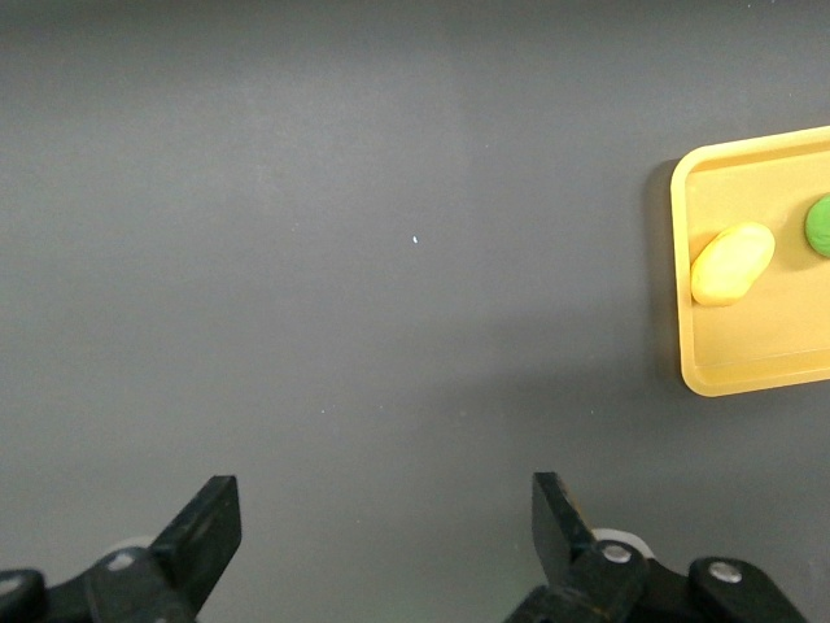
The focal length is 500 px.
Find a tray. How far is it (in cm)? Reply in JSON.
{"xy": [761, 343], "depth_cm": 55.1}
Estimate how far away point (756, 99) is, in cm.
51.0
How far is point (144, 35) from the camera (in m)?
0.497
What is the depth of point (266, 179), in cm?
52.4
